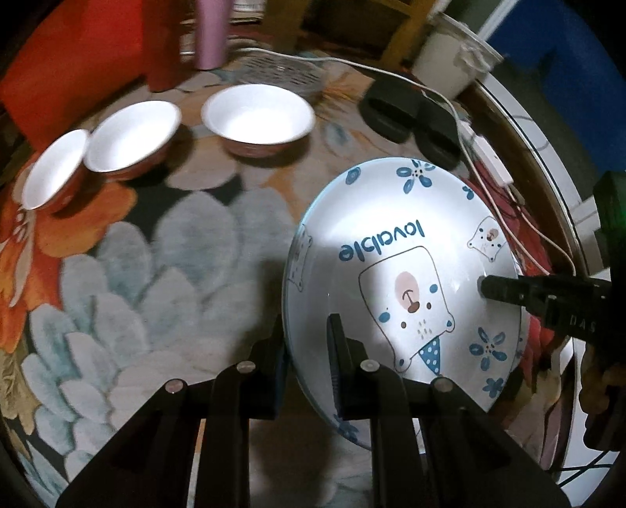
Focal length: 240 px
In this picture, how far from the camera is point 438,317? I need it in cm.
15.0
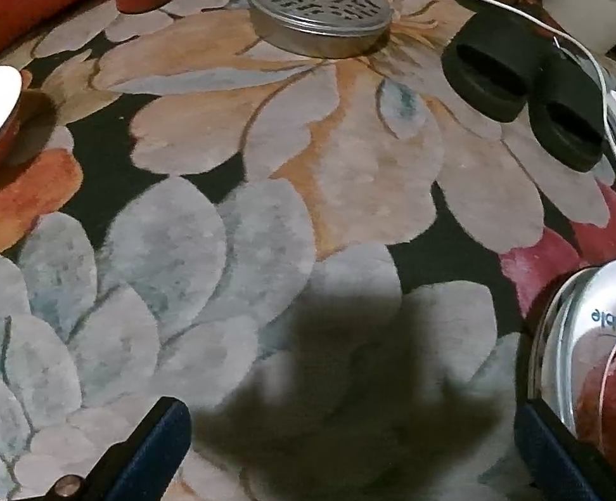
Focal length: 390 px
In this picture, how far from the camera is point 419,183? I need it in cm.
28.4
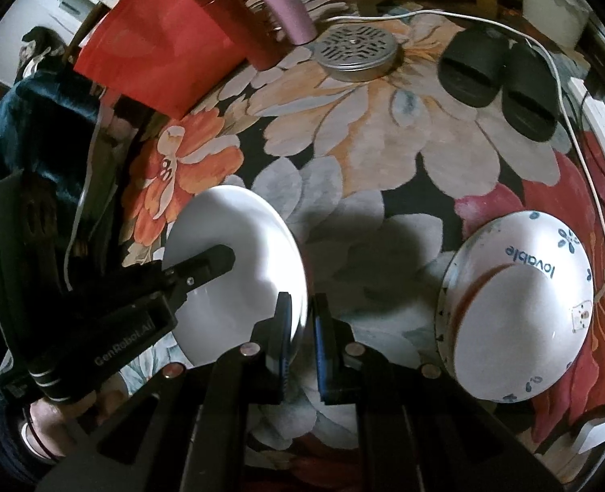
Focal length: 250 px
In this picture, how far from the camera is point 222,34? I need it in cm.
32.2
